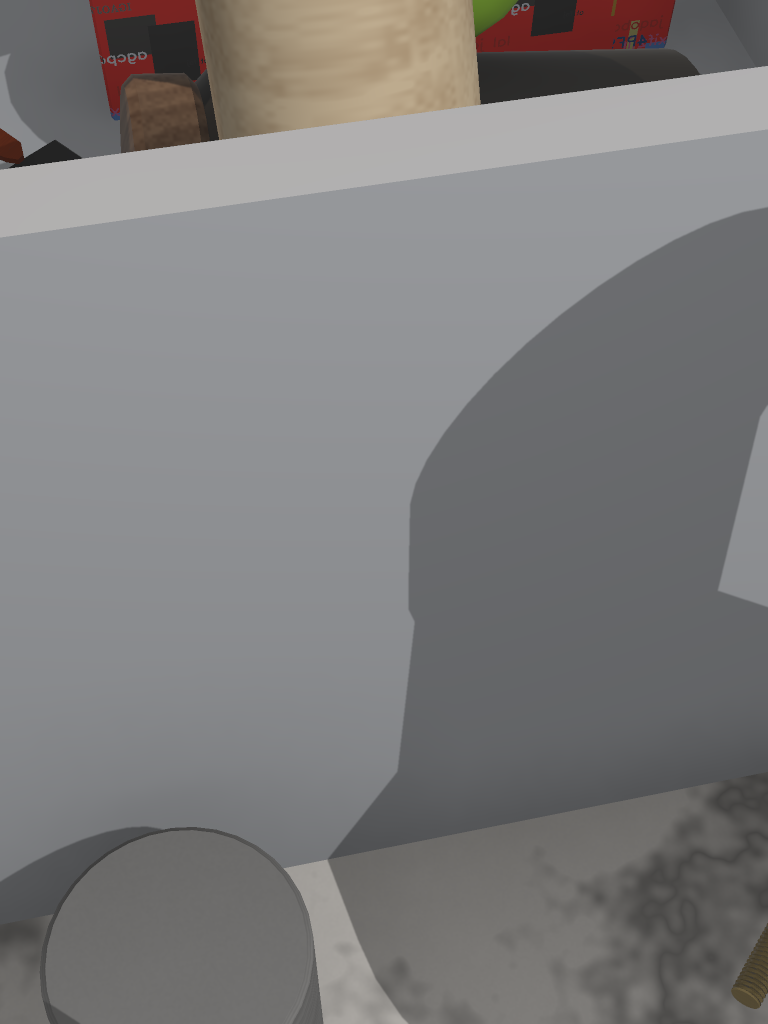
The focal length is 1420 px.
(1) I'm checking: the spot at pixel [563, 207] further than 10 cm from the camera?
A) No
B) Yes
Solution: B) Yes
(2) What's the depth to the spot at pixel [383, 506]?
A) 10.5 cm
B) 68.6 cm
C) 19.7 cm
D) 36.7 cm
Solution: C) 19.7 cm
(3) how much farther is the spot at pixel [573, 589] compared to the spot at pixel [366, 492]
A) 3.1 cm
B) 4.6 cm
Solution: A) 3.1 cm
(4) Is the spot at pixel [40, 879] more distant from the camera than 19 cm?
A) Yes
B) No
Solution: A) Yes
(5) Is the spot at pixel [73, 107] out past 31 cm from the camera?
A) Yes
B) No
Solution: A) Yes
(6) Determine whether the spot at pixel [732, 594] is positioned at a distance of less than 40 cm from the camera.
A) Yes
B) No
Solution: A) Yes
(7) Report the point-to-point distance between the spot at pixel [40, 879] and the spot at pixel [732, 594].
A) 13.7 cm
B) 8.7 cm
C) 5.5 cm
Solution: A) 13.7 cm
